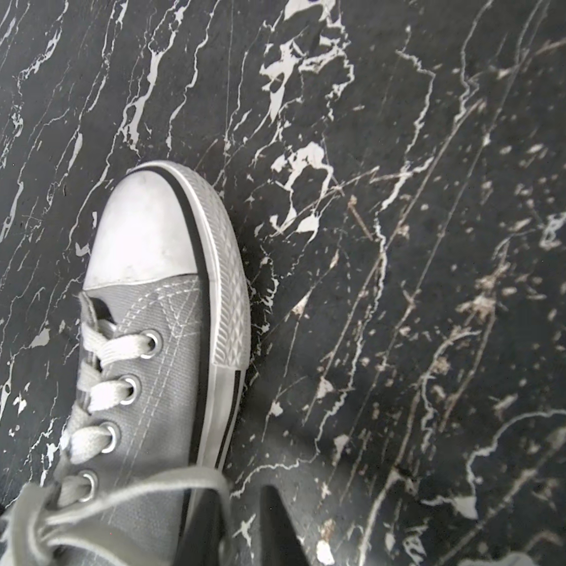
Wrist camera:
Would panning the wrist camera slightly left bring the white toe cap at column 141, row 244 nearer the image centre? -> yes
To tow the white toe cap at column 141, row 244 further from the centre of the photo, which side of it should the rope be tied to, left or right? -> left
Would a small pan to the right move the sneaker closer to the edge of the picture? -> yes
